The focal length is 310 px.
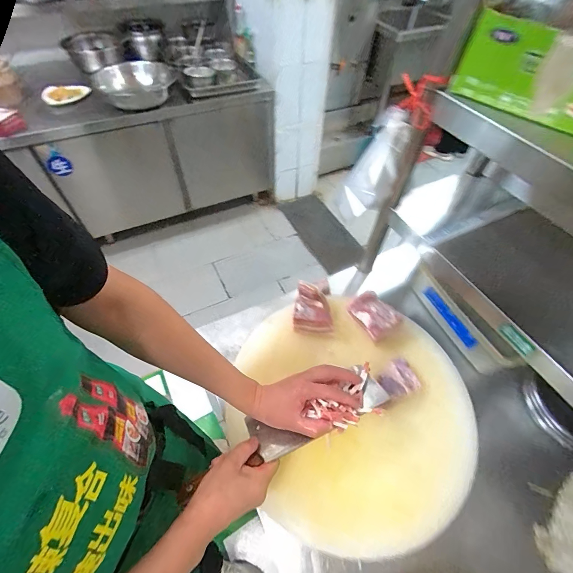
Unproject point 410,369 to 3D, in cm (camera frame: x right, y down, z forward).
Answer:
(24.1, 16.1, 59.9)

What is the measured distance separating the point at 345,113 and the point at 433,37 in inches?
32.99

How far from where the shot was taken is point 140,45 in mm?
1609

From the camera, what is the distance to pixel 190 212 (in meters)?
2.048

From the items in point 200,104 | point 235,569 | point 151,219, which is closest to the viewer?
point 235,569

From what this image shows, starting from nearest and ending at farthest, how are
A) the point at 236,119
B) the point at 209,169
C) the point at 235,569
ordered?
the point at 235,569 < the point at 236,119 < the point at 209,169

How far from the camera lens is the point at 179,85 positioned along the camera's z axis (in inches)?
56.54

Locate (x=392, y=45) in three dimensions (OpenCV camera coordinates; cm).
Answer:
(59.5, -135.8, 173.4)

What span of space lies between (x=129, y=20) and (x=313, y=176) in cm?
128.3

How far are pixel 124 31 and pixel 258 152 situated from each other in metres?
0.868

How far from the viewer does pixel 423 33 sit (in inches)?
61.25

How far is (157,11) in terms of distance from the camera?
1523mm

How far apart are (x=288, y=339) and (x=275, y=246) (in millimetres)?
1404

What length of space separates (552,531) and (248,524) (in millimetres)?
1042

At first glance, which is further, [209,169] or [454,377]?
[209,169]

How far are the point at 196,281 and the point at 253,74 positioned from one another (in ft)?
3.791

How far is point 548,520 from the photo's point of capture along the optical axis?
54.2 centimetres

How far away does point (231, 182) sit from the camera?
1.950 metres

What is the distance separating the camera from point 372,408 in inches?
18.76

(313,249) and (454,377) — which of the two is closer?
(454,377)

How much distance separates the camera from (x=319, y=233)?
6.727ft

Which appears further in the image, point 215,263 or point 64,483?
point 215,263

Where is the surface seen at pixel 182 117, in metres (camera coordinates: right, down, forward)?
(-0.504, -0.815, 1.488)
